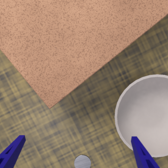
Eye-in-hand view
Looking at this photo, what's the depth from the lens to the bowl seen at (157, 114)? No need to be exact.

around 20 cm

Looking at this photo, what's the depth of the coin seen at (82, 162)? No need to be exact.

around 21 cm

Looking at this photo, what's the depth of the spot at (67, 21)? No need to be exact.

around 16 cm

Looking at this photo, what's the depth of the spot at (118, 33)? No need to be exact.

around 16 cm

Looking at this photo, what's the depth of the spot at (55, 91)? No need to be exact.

around 17 cm

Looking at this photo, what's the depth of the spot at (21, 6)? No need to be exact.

around 16 cm

